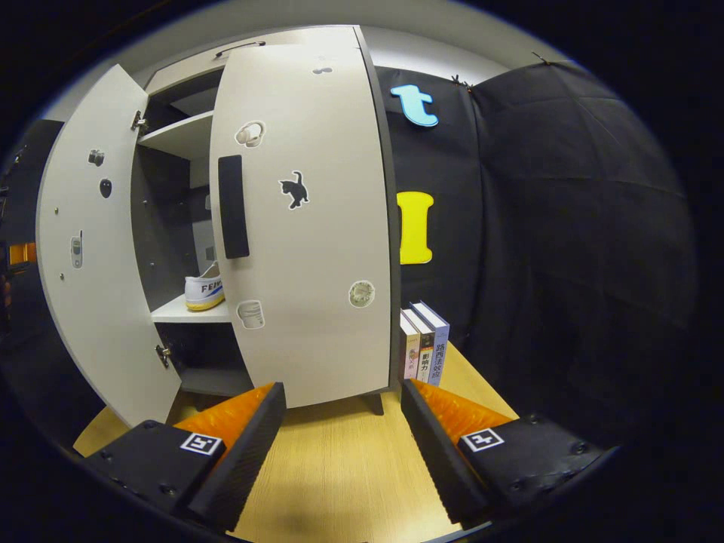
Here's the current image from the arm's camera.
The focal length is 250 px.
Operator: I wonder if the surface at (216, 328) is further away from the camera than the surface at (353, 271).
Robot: yes
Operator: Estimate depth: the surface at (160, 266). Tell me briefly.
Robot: Looks like 406 mm.
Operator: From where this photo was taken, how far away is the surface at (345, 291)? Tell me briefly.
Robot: Looks like 361 mm.
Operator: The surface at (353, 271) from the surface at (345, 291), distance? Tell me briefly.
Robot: Around 37 mm.
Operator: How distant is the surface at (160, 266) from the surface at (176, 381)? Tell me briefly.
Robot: My estimate is 305 mm.
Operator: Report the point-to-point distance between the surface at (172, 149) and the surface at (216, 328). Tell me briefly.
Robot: 619 mm
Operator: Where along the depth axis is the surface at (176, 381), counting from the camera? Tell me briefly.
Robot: About 361 mm.
